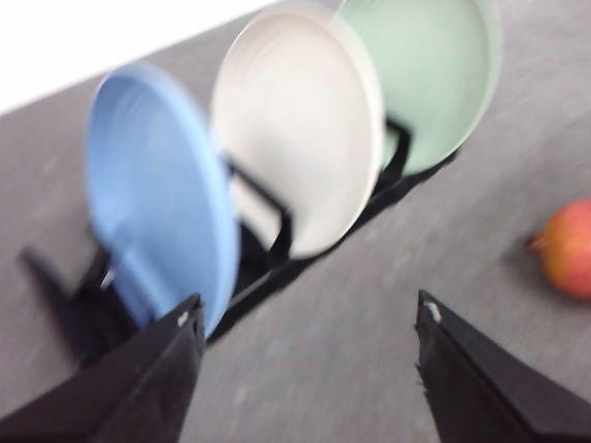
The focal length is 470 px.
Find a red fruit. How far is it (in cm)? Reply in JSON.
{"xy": [580, 246], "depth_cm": 36.1}
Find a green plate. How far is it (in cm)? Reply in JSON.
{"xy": [422, 12], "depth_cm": 47.1}
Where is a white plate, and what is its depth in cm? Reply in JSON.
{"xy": [299, 110], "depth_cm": 42.4}
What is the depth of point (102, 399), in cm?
7.8
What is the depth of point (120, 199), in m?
0.408
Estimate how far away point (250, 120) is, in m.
0.458
